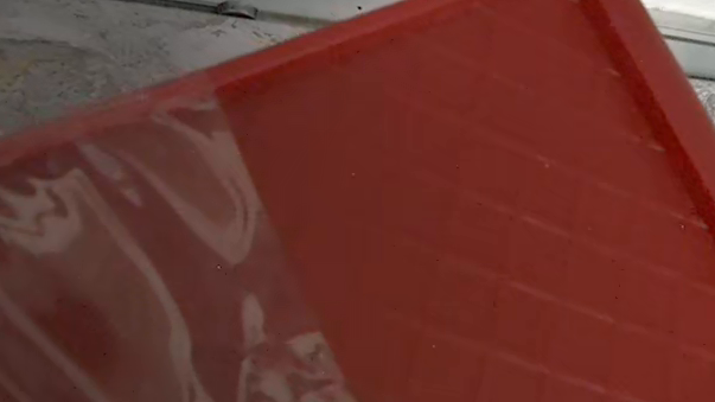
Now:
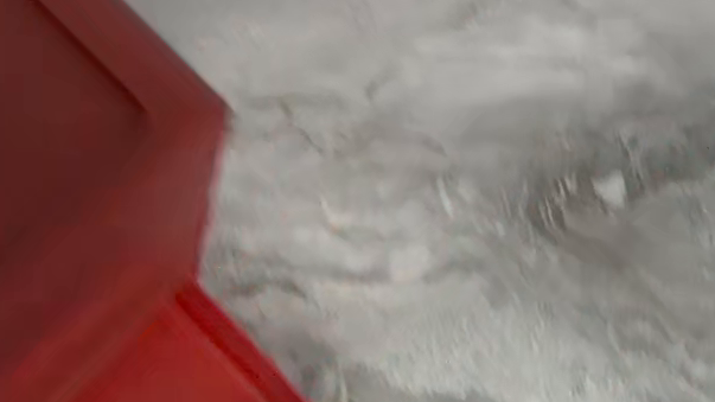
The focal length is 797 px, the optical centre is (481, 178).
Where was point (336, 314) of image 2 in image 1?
out of view
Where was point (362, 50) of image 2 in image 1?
out of view
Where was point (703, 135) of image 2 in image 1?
out of view
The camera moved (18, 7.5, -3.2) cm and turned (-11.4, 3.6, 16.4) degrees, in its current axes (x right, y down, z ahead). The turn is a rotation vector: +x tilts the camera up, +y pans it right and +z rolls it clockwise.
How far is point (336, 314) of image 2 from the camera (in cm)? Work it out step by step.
Same point in image 1: out of view, so can't triangulate
Depth ≈ 38.2 cm
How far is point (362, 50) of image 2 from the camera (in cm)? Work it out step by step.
Same point in image 1: out of view, so can't triangulate
Depth ≈ 42.6 cm
